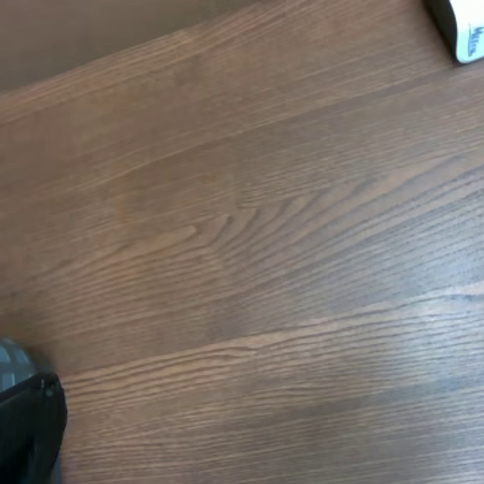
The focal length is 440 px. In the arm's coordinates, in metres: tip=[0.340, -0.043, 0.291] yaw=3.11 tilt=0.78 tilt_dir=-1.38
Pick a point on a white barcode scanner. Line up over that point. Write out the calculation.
White barcode scanner: pixel (483, 26)
Spot straight below the gripper: (359, 383)
Error right in the picture ≈ 0.126 m
Error up in the picture ≈ 0.307 m
Picture right, in the arm's axes = (cos(yaw), sin(yaw)) = (cos(3.11), sin(3.11)) = (-1.000, 0.032)
Picture up, in the arm's axes = (-sin(yaw), cos(yaw)) = (-0.032, -1.000)
Move = error right · picture right + error up · picture up = 0.126 · (-1.000, 0.032) + 0.307 · (-0.032, -1.000) = (-0.136, -0.303) m
New position = tip + move = (0.340, -0.043) + (-0.136, -0.303) = (0.204, -0.346) m
Distance to move = √((-0.136)² + (-0.303)²) = 0.332 m
Lined up before moving (within 0.02 m)? 0.332 ≥ 0.02, so no
